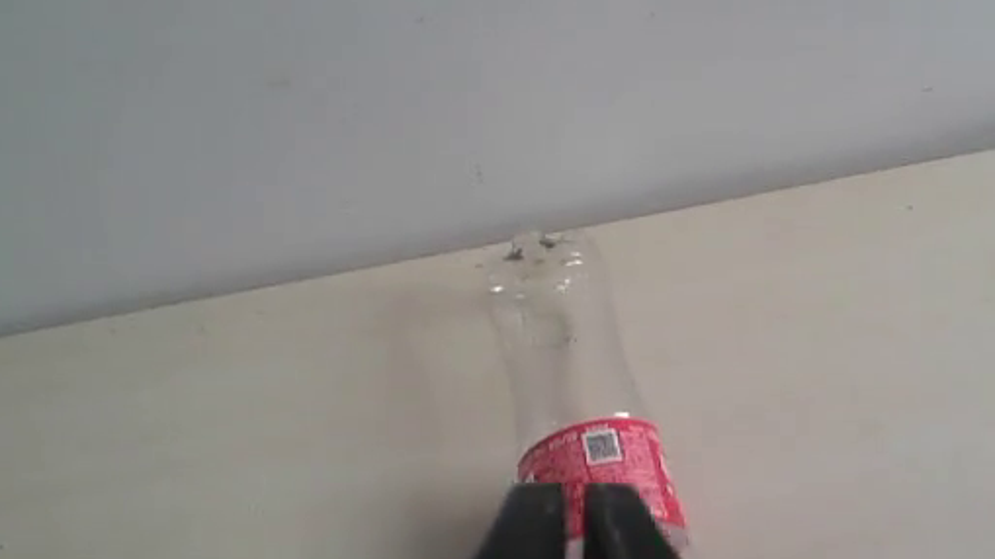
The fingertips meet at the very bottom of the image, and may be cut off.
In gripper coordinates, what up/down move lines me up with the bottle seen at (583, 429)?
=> Move the gripper 0.112 m down.
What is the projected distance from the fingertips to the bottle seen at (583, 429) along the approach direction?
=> Something like 0.241 m.
